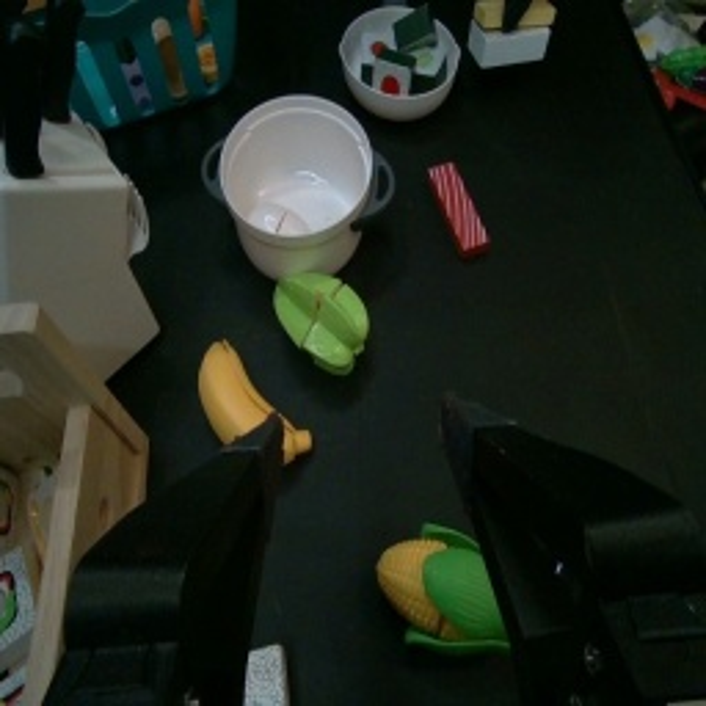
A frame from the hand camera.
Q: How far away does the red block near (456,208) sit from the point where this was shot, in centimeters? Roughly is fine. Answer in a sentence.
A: The red block near (456,208) sits 39 centimeters from the camera.
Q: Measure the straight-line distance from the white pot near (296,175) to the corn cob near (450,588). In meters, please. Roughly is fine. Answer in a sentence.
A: distance from the white pot near (296,175) to the corn cob near (450,588) is roughly 0.29 meters
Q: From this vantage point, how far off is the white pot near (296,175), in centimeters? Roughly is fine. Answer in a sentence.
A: Measured from the camera, the white pot near (296,175) is 40 centimeters away.
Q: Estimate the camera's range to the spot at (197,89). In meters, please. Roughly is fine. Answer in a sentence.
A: Measured from the camera, the spot at (197,89) is 0.44 meters away.
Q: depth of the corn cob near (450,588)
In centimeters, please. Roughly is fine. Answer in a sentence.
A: Measured from the camera, the corn cob near (450,588) is 24 centimeters away.
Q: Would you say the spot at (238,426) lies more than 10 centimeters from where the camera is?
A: yes
